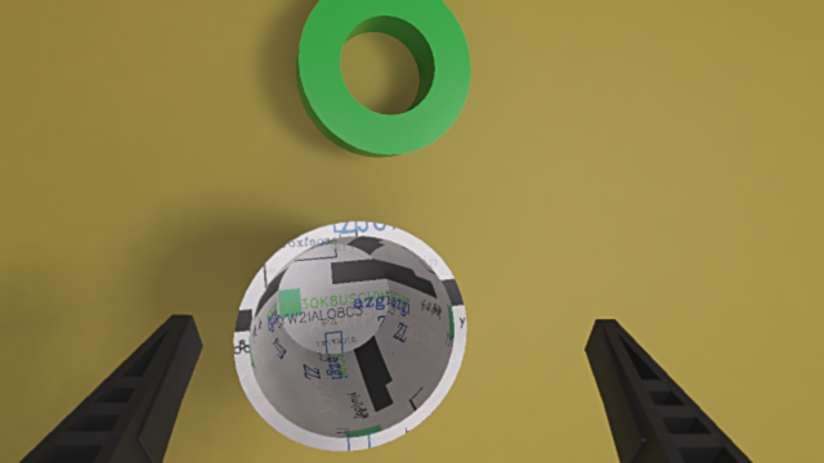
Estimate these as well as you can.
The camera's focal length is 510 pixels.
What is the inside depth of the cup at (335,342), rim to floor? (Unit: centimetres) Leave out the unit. 4.9
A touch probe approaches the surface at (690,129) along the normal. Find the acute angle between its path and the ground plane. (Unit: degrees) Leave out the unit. 90
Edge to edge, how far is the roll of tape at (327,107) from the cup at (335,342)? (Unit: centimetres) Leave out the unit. 2.6
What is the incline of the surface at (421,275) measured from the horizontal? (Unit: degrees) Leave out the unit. 83
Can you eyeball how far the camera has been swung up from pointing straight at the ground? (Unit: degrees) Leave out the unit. 16
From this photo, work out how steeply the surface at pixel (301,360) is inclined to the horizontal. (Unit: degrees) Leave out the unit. 78
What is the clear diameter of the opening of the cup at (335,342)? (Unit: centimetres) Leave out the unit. 5.6
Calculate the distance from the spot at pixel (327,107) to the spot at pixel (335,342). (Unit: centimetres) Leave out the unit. 8.3
